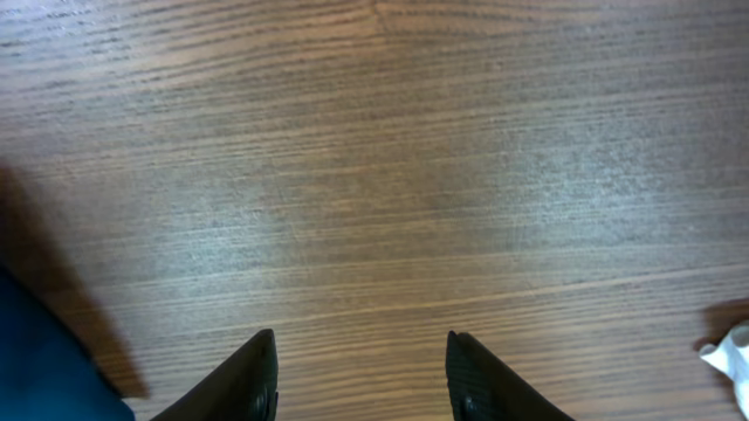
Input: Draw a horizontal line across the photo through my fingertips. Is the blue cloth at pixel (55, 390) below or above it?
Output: below
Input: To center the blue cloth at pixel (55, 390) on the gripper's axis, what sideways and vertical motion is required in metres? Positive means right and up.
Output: (-0.147, -0.078)
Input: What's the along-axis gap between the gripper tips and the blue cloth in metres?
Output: 0.051
